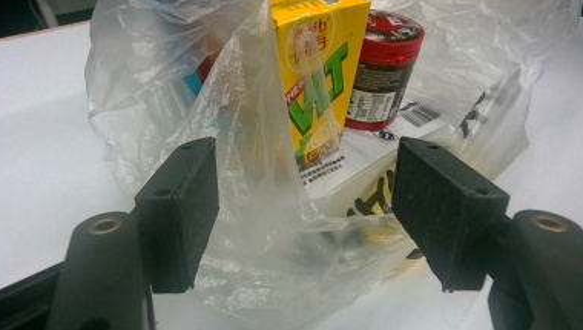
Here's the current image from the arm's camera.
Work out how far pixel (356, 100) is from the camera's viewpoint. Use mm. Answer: 255 millimetres
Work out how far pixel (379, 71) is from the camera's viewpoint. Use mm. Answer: 236 millimetres
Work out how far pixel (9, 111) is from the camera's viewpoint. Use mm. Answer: 261 millimetres
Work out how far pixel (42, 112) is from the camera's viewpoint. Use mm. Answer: 264 millimetres
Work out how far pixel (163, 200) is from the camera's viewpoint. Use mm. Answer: 72 millimetres
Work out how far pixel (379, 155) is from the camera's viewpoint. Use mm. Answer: 257 millimetres
